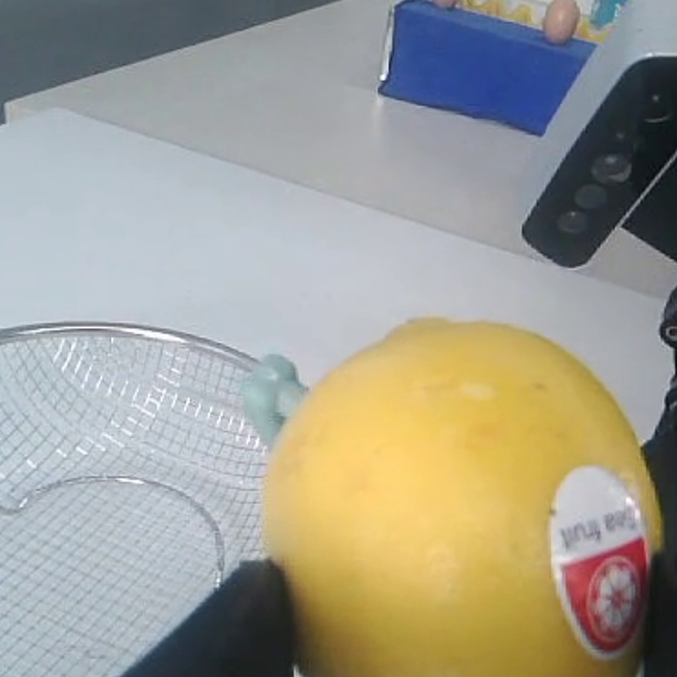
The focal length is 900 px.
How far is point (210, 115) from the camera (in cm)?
91.6
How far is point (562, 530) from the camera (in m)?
0.102
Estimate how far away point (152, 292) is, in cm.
58.2
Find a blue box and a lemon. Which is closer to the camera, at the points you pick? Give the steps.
Blue box: at (484, 62), depth ≈ 106.1 cm
Lemon: at (449, 553), depth ≈ 10.0 cm
Compare the depths: 10.0 < 106.1
Closer to the camera: lemon
